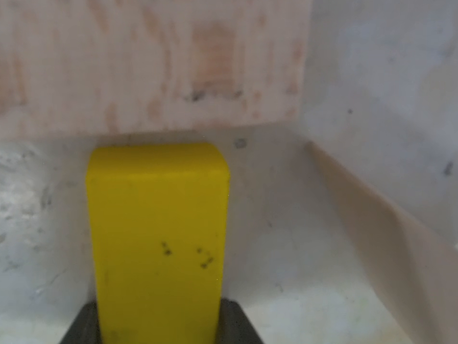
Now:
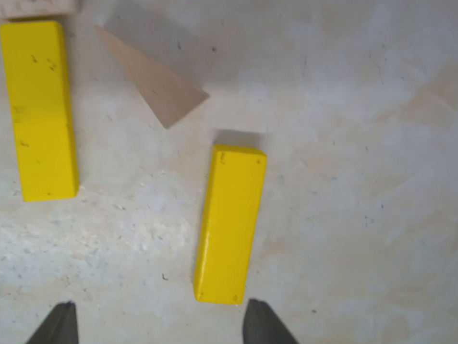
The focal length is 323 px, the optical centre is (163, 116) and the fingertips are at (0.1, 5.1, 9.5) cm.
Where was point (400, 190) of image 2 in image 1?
out of view
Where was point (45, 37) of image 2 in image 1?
[201, 203]
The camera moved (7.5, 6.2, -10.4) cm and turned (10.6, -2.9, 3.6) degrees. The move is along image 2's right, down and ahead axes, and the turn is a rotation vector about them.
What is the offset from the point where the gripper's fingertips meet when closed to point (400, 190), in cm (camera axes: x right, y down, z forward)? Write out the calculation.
In image 1: out of view, so can't triangulate
Depth by eye: about 20.7 cm
Right of the camera: about 15.2 cm
Down from the camera: about 4.4 cm
From the fingertips = (right, down, depth) - fingertips = (15.2, 4.4, 20.7) - (0.1, 5.1, 9.5) = (15.1, -0.7, 11.2) cm
Between the fingers? no
